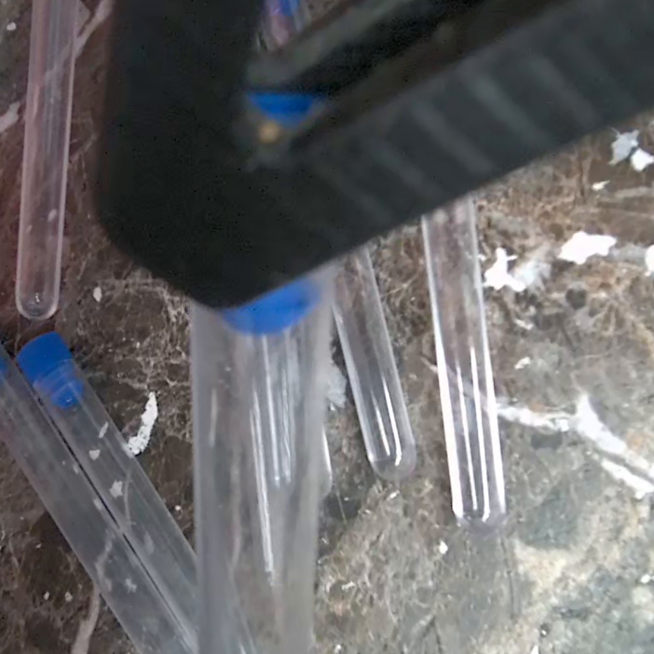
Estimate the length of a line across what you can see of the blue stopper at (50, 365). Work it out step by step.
Actual size ≈ 2.3 cm
Opposite edges: (32, 340), (77, 402)
Size in pixels = sqrt((77 - 32)^2 + (402 - 340)^2) = 77 px
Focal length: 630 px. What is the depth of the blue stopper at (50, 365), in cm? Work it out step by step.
Distance = focal length * actual size / size in pixels = 630 * 2.3 / 77 = 18.8 cm
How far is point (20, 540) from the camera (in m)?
0.21
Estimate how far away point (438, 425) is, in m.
0.19
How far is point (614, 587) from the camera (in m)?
0.18
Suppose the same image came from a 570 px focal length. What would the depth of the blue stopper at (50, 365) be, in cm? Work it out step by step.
Distance = focal length * actual size / size in pixels = 570 * 2.3 / 77 = 17.0 cm
